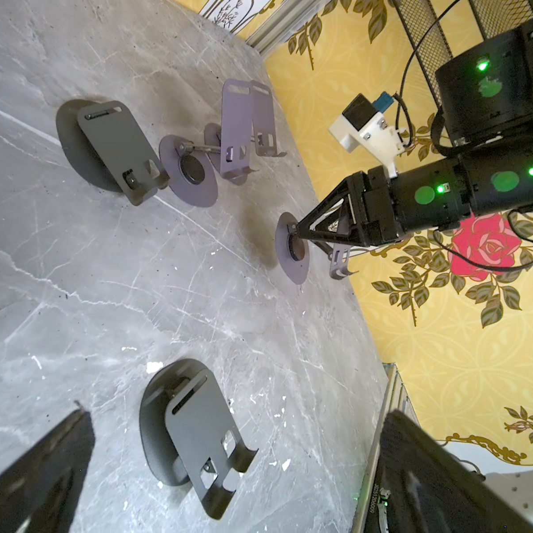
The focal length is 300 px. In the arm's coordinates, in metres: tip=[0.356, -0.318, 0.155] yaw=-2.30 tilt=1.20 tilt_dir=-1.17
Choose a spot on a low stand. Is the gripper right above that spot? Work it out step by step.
Low stand: pixel (192, 443)
Going straight down, the gripper lands at: (57, 437)
Offset right in the image ≈ 0.089 m
Offset up in the image ≈ -0.002 m
Image right, in the arm's axes = (cos(yaw), sin(yaw)) = (cos(-2.30), sin(-2.30)) = (-0.666, -0.746)
Image up, in the arm's axes = (-sin(yaw), cos(yaw)) = (0.746, -0.666)
Move = offset right × image right + offset up × image up = 0.089 × (-0.666, -0.746) + (-0.002) × (0.746, -0.666) = (-0.061, -0.065) m
Goal = tip + move = (0.356, -0.318) + (-0.061, -0.065) = (0.295, -0.383) m
Distance to move = √((-0.061)² + (-0.065)²) = 0.089 m
Lined up (within 0.02 m)? 0.089 ≥ 0.02, so no
